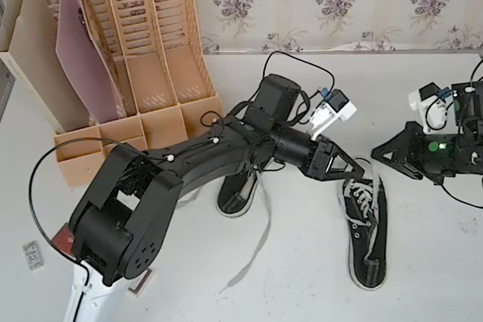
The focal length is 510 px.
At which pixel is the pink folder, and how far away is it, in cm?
(101, 100), 97.1 cm
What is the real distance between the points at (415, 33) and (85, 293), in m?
0.965
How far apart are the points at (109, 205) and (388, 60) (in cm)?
87.9
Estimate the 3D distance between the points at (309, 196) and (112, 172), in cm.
50.0
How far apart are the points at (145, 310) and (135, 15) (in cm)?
62.8
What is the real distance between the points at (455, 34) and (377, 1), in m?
0.235
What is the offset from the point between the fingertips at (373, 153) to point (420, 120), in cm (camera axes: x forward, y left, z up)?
-8.5, -4.8, 5.8
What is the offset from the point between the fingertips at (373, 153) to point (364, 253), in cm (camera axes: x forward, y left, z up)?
4.8, 0.4, -17.7
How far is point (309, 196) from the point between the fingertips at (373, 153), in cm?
19.7
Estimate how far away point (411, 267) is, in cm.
90.0
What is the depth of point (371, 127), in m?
1.104
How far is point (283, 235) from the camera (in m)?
0.934
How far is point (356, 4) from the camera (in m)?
1.187
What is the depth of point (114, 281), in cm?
56.8
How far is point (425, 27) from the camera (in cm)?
123.7
